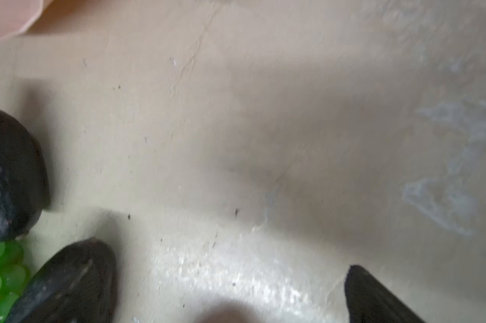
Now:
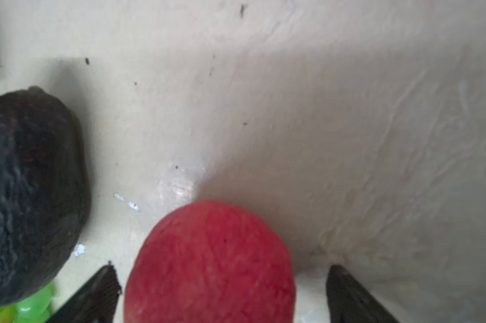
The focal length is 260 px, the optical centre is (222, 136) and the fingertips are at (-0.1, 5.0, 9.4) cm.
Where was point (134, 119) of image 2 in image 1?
[156, 265]
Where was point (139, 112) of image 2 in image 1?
[160, 260]
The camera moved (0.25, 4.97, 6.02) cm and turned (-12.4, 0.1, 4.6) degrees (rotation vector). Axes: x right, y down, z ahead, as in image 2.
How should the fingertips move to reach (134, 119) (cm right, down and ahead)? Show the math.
In image 1: (156, 265)
Lens distortion: small, but non-square pixels can throw off triangulation
Depth by eye ~ 11.7 cm
Right of the camera = (x - centre x) * depth / focal length = (134 - 222) * 11.7 / 260 = -4.0 cm
Down from the camera = (y - centre y) * depth / focal length = (119 - 136) * 11.7 / 260 = -0.8 cm
Offset = (right, down, depth) - fingertips = (-4.0, -0.8, 11.7) - (-0.1, 5.0, 9.4) = (-3.9, -5.8, 2.3) cm
Between the fingers? no
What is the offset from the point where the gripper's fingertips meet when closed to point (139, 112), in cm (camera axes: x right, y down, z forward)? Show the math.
In image 1: (160, 260)
Lens distortion: small, but non-square pixels can throw off triangulation
Depth by eye ~ 11.6 cm
Right of the camera = (x - centre x) * depth / focal length = (139 - 222) * 11.6 / 260 = -3.7 cm
Down from the camera = (y - centre y) * depth / focal length = (112 - 136) * 11.6 / 260 = -1.1 cm
Offset = (right, down, depth) - fingertips = (-3.7, -1.1, 11.6) - (-0.1, 5.0, 9.4) = (-3.6, -6.1, 2.2) cm
Between the fingers? no
